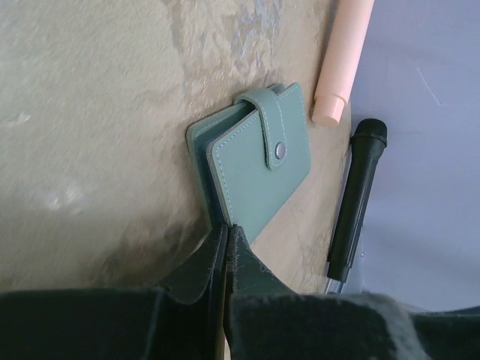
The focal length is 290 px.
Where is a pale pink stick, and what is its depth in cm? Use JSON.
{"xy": [352, 18], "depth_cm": 26.9}
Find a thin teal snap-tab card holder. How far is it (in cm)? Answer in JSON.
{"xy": [249, 150], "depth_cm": 14.5}
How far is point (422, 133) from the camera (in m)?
0.412
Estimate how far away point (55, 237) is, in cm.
8.8
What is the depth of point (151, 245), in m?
0.122
